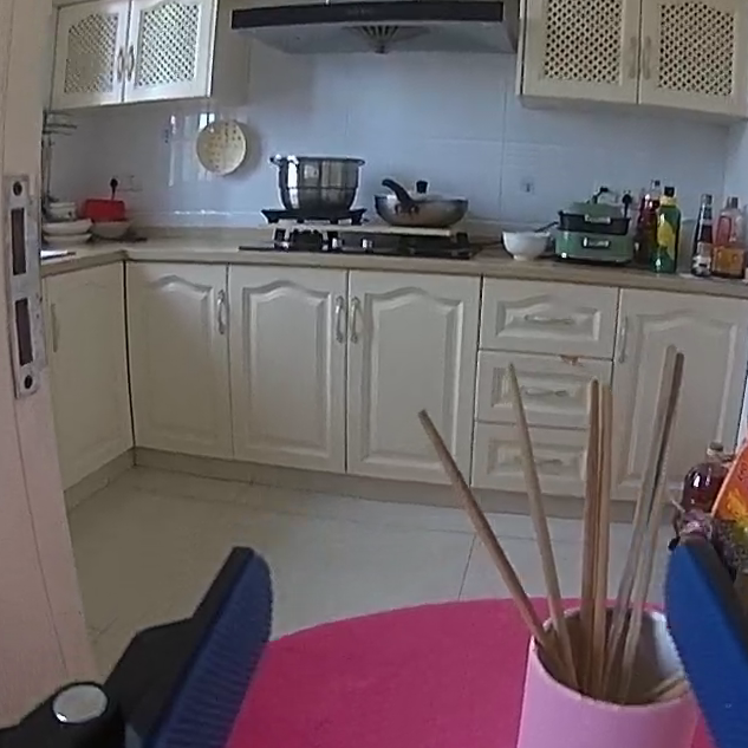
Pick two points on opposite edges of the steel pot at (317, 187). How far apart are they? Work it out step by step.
Actual size ~ 27.2 cm
Edge pixels: (278, 185), (358, 188)
Size in the image = sqrt((358 - 278)**2 + (188 - 185)**2) = 80 px
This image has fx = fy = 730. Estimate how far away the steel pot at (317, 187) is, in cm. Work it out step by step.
Depth = focal length * actual size / size in the image = 730 * 27.2 / 80 = 248.2 cm
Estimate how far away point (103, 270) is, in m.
2.138
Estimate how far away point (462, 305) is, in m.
2.149
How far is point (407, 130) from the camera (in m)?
2.497
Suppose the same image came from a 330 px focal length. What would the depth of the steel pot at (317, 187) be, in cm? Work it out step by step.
Depth = focal length * actual size / size in the image = 330 * 27.2 / 80 = 112.2 cm
